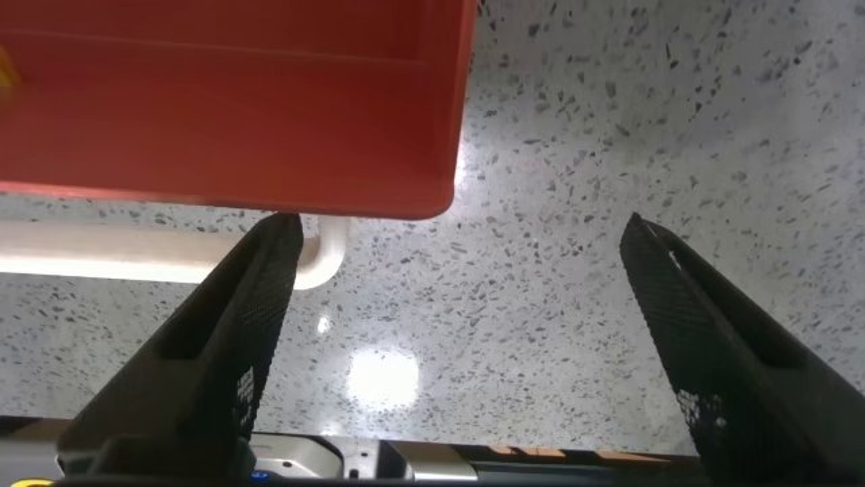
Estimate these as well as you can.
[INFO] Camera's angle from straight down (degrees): 39
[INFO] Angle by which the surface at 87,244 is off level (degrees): 75
